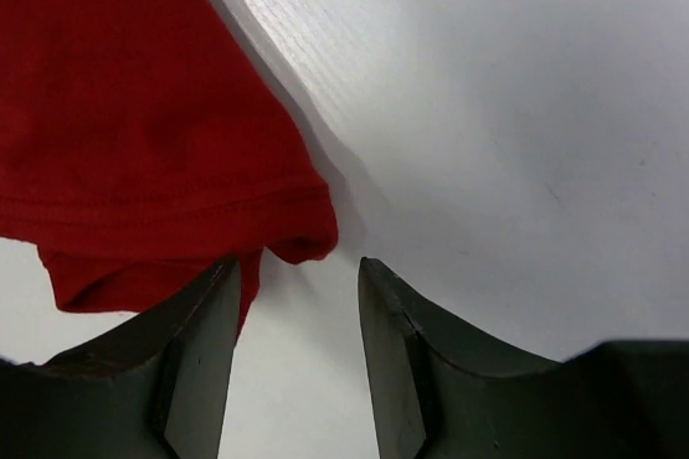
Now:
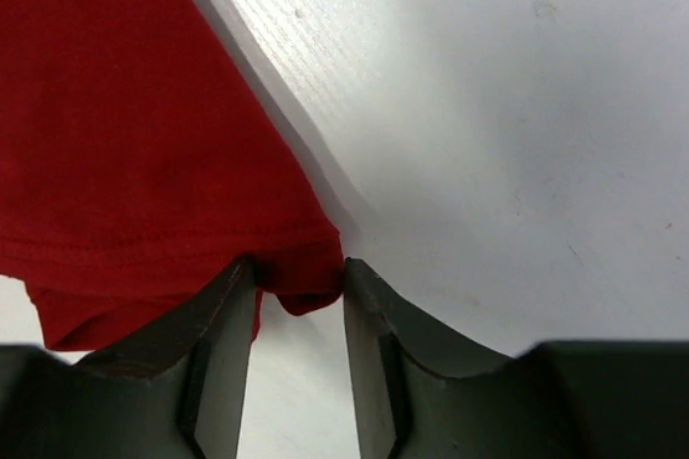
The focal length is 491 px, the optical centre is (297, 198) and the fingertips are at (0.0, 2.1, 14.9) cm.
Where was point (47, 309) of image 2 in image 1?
[58, 272]
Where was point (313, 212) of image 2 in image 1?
[302, 162]
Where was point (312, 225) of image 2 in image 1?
[300, 172]
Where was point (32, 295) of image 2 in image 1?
[44, 259]
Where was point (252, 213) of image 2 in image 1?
[248, 170]
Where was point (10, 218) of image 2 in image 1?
[20, 180]
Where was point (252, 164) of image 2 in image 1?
[247, 122]
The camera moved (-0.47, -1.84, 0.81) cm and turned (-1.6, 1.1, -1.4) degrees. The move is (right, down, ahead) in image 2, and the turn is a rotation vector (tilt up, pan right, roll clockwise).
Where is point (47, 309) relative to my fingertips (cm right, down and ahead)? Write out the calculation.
Same point in image 1: (58, 272)
Lens distortion: small
Corrected for the turn = (58, 272) rotated by (1.6, -1.1, 1.4) degrees = (46, 253)
Disparity in y = 253 − 309 = -56 px
Pixels from centre = 253 − 198 = 55 px
Depth = (focal length × move down − pixels from centre × move ahead) ÷ disparity = (491 × (-1.84) − 55 × 0.81) ÷ (-56) = (-903.44 − 44.55) ÷ (-56) = -947.99 ÷ (-56) = 16.9 cm
Right of the camera = (x − centre x) × depth ÷ focal length = (47 − 297) × 16.9 ÷ 491 = -8.6 cm
Down from the camera = (y − centre y) × depth ÷ focal length = (309 − 198) × 16.9 ÷ 491 = 3.8 cm
Offset = (right, down, depth) − fingertips = (-8.6, 3.8, 16.9) − (0.0, 2.1, 14.9) = (-8.6, 1.7, 2.0) cm
Between the fingers? no
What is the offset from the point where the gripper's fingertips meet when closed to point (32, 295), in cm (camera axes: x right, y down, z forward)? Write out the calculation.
Same point in image 1: (44, 259)
Lens distortion: small
Corrected for the turn = (44, 259) rotated by (1.6, -1.1, 1.4) degrees = (31, 239)
Disparity in y = 239 − 295 = -56 px
Pixels from centre = 239 − 198 = 41 px
Depth = (focal length × move down − pixels from centre × move ahead) ÷ disparity = (491 × (-1.84) − 41 × 0.81) ÷ (-56) = (-903.44 − 33.21) ÷ (-56) = -936.65 ÷ (-56) = 16.7 cm
Right of the camera = (x − centre x) × depth ÷ focal length = (32 − 297) × 16.7 ÷ 491 = -9.0 cm
Down from the camera = (y − centre y) × depth ÷ focal length = (295 − 198) × 16.7 ÷ 491 = 3.3 cm
Offset = (right, down, depth) − fingertips = (-9.0, 3.3, 16.7) − (0.0, 2.1, 14.9) = (-9.0, 1.2, 1.8) cm
Between the fingers? no
